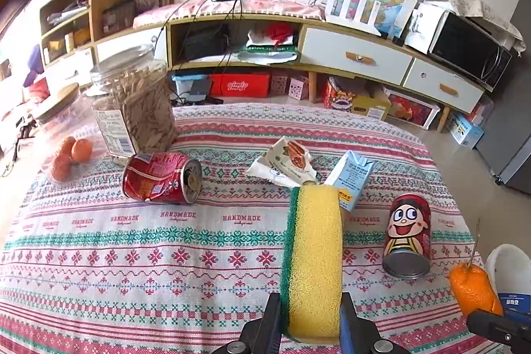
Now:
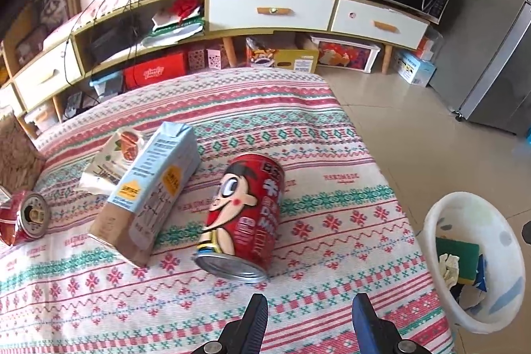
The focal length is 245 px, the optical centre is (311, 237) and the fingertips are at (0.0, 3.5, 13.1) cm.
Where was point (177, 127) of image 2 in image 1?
[364, 159]
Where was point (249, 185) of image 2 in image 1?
[422, 216]
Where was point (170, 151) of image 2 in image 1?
[364, 176]
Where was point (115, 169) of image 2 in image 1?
[285, 170]
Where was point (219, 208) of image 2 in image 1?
[408, 225]
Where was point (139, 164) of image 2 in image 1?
[344, 178]
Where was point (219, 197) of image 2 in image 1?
[404, 218]
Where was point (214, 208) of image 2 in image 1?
[402, 224]
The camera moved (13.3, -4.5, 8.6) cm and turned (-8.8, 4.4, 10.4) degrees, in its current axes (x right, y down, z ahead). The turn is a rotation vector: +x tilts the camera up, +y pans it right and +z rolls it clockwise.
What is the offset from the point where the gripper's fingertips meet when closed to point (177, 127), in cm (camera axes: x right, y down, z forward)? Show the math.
Match in image 1: (364, 159)
Lens distortion: too large to triangulate
Depth by eye ≈ 17.0 cm
Right of the camera ≈ -11.3 cm
Down from the camera ≈ -9.4 cm
Offset = (right, down, depth) − fingertips = (-11.3, -9.4, 17.0) − (0.0, 3.5, 13.1) = (-11.3, -12.9, 3.9) cm
Would the fingertips close on that exact spot? no
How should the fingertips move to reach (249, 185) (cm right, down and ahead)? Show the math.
Match in image 1: (422, 216)
Lens distortion: too large to triangulate
Depth by eye ≈ 15.6 cm
Right of the camera ≈ -4.1 cm
Down from the camera ≈ -3.5 cm
Offset = (right, down, depth) − fingertips = (-4.1, -3.5, 15.6) − (0.0, 3.5, 13.1) = (-4.1, -7.0, 2.5) cm
Would the fingertips close on that exact spot? no
